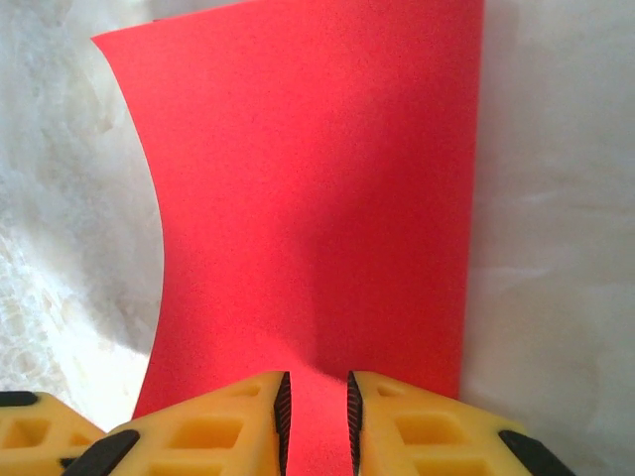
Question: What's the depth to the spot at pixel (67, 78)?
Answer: About 5.8 inches

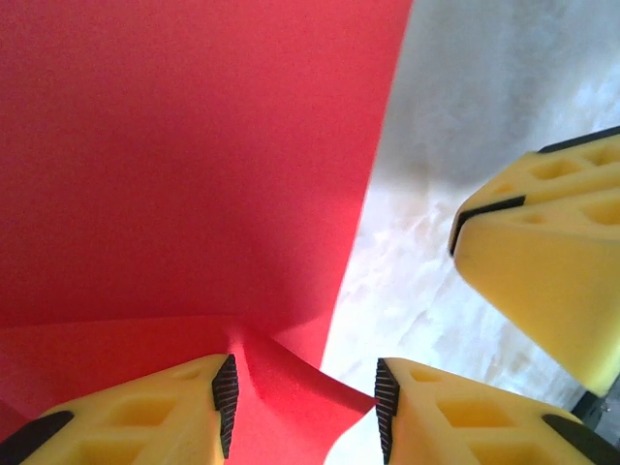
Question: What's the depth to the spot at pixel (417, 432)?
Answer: About 2.5 inches

